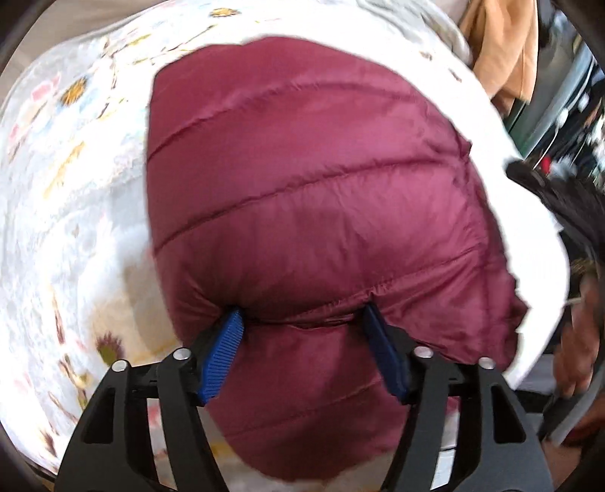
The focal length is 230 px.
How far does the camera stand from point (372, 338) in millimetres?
94

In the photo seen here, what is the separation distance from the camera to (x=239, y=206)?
9.7 cm

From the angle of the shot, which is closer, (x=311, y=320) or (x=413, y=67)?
(x=311, y=320)

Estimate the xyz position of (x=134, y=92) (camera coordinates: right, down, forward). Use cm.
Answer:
(-23.8, -21.9, 21.1)

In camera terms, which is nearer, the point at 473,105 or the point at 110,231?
the point at 110,231

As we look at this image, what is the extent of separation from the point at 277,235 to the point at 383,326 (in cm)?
5.9

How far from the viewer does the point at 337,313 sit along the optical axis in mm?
107

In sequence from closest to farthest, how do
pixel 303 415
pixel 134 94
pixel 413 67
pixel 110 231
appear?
pixel 303 415 < pixel 110 231 < pixel 134 94 < pixel 413 67

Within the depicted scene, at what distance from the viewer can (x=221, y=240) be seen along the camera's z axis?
0.10m

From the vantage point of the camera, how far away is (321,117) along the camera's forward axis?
10.6 centimetres

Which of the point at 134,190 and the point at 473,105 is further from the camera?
the point at 473,105

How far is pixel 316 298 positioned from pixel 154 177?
11.1 centimetres

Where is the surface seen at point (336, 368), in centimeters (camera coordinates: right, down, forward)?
(1.7, 5.9, 10.1)

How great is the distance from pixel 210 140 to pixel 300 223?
0.06 metres

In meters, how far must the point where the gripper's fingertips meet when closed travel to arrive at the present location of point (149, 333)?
0.13

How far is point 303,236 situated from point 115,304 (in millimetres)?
183

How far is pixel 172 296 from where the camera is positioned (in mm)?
106

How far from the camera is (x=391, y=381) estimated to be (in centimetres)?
6.5

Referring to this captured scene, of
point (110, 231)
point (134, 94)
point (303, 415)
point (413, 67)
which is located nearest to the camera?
point (303, 415)

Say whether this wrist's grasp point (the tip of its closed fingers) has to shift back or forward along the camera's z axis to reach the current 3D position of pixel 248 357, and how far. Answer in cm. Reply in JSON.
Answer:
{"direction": "back", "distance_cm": 2.4}

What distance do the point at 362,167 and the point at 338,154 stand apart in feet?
0.04

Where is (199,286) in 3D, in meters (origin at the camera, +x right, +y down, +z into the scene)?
(-0.049, 0.019, 0.102)

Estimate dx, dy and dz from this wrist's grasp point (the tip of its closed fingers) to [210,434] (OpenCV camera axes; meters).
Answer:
(-0.073, 0.116, 0.001)

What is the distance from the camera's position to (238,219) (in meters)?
0.10

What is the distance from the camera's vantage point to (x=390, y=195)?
0.10 m

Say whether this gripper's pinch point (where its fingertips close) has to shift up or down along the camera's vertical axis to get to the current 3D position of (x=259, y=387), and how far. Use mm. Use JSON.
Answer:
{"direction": "down", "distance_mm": 36}

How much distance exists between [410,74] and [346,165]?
37.9cm
